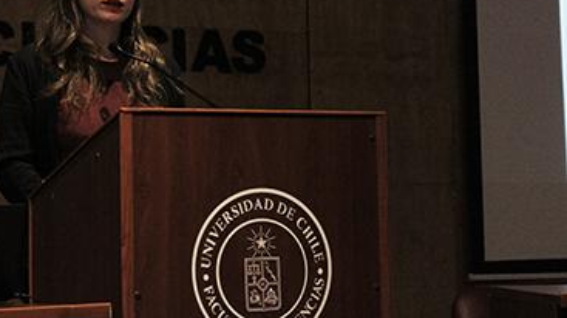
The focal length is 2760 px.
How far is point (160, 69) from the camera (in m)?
5.88
